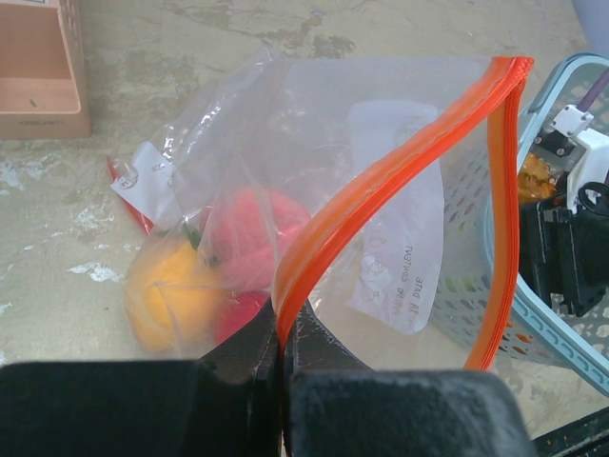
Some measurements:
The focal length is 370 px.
**Question:** how about the surface at column 480, row 96, is it farther than 0.3 metres from the camera
Options: Yes | No
**Answer:** No

**Question:** Which of the surface at column 322, row 59 and the surface at column 586, row 121 is at the front, depth-wise?
Options: the surface at column 586, row 121 | the surface at column 322, row 59
**Answer:** the surface at column 586, row 121

**Question:** What is the depth value of the surface at column 341, row 351?
Options: 0.043 metres | 0.083 metres
**Answer:** 0.083 metres

**Question:** Seen from the camera, which is farther off, the surface at column 15, row 209 or the surface at column 343, row 391?
Options: the surface at column 15, row 209 | the surface at column 343, row 391
**Answer:** the surface at column 15, row 209

**Question:** What depth would a depth sensor at the camera report for the surface at column 553, row 292?
Options: 0.299 metres | 0.606 metres
**Answer:** 0.299 metres

